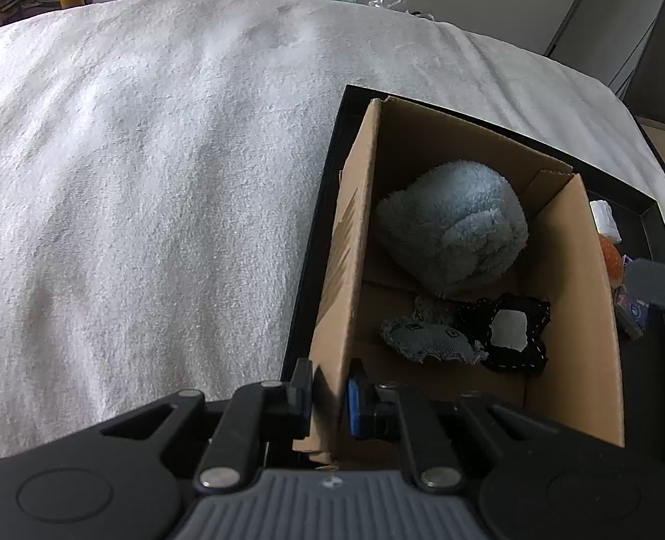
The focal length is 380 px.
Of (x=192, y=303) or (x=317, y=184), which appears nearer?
(x=192, y=303)

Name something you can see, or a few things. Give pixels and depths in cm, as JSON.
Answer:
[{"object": "cardboard box", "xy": [574, 305], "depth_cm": 19.6}]

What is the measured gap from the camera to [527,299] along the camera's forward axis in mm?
224

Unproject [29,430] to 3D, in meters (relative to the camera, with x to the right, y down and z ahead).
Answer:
(-0.197, 0.103, 0.167)

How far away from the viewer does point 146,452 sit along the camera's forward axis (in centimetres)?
6.2

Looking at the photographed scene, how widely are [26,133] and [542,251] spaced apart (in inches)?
19.79

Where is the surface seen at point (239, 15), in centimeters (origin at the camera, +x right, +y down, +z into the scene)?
(-13.1, -36.1, 43.3)

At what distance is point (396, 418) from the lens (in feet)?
0.29

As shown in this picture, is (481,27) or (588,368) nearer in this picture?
(588,368)

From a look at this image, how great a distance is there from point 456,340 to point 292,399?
13.0cm

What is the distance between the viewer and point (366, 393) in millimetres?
105

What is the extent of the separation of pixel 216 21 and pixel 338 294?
0.47 m

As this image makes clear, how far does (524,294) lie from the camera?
0.25 meters

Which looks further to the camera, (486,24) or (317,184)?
(486,24)

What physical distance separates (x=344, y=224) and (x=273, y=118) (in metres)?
0.20

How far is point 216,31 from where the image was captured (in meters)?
0.41

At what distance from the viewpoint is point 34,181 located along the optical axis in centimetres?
25.8

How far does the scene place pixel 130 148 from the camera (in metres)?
0.29
